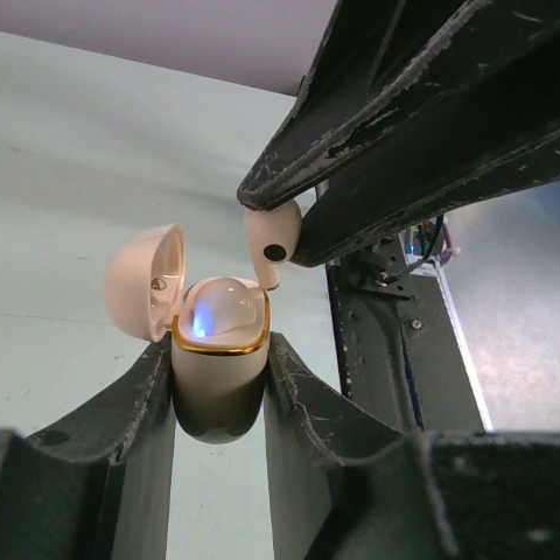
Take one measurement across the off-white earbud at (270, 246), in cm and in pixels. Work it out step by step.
Actual size ~ 1.2 cm
Opposite edges: (249, 252), (296, 241)
Size in pixels = sqrt((296 - 249)**2 + (252 - 241)**2) = 48 px
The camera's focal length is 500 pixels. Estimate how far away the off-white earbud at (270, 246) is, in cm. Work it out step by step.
Distance from the camera = focal length * actual size / size in pixels = 500 * 1.2 / 48 = 12.5 cm
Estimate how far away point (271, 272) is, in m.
0.13
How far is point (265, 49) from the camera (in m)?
0.72
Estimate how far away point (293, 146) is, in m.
0.12
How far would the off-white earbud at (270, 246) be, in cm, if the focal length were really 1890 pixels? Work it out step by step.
Distance from the camera = focal length * actual size / size in pixels = 1890 * 1.2 / 48 = 47.2 cm
